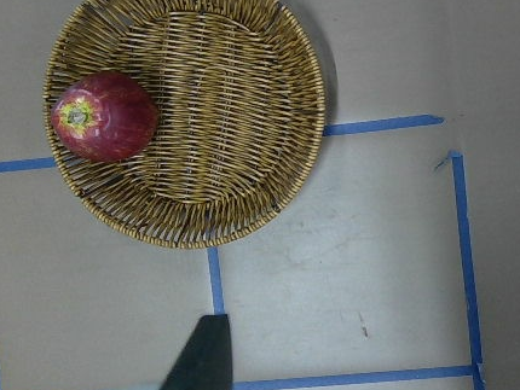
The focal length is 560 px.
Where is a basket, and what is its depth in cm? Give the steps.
Location: (224, 59)
Endpoints: (45, 104), (324, 104)
Span in pixels = 324 - 45 = 279 px
Real span: about 25.1 cm
Distance = focal length * real span / span in pixels = 560 * 25.1 / 279 = 50.4 cm
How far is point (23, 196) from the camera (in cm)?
54.3
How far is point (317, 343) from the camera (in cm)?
53.2
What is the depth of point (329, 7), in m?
0.52
